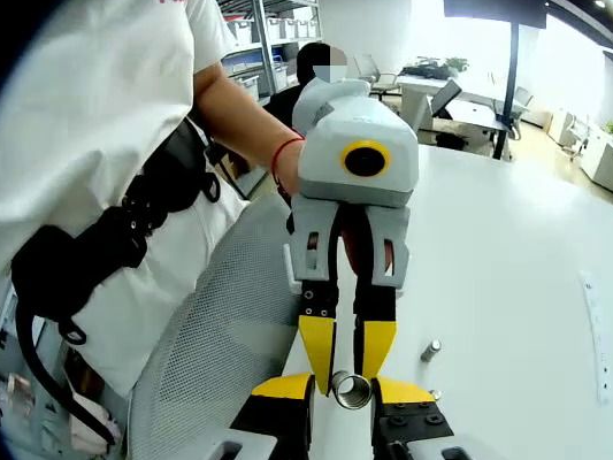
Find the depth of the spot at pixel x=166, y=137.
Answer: 18.8 cm.
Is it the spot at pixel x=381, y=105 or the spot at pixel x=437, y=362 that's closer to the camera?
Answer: The spot at pixel x=381, y=105.
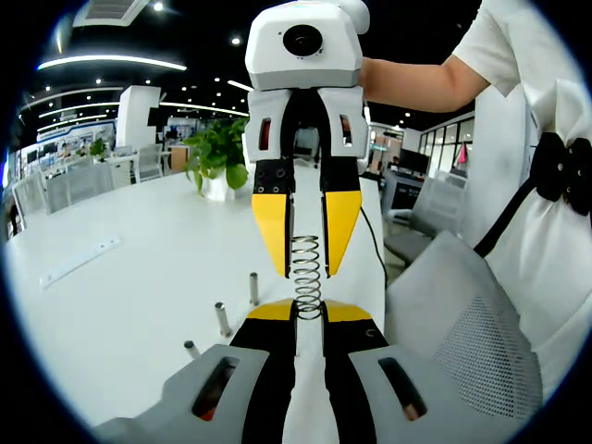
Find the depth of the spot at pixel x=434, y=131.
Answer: 448.5 cm.
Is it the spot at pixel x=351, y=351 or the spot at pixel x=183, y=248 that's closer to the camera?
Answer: The spot at pixel x=351, y=351.
